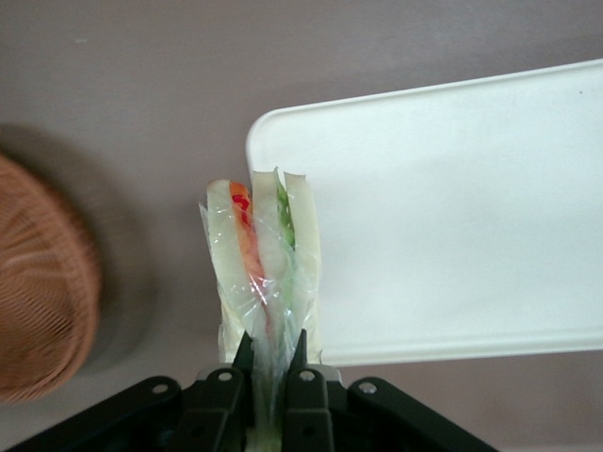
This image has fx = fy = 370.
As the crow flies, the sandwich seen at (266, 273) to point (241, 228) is 2.7 cm.
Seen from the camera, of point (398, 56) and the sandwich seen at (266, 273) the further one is point (398, 56).
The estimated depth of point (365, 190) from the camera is 33.8 cm.
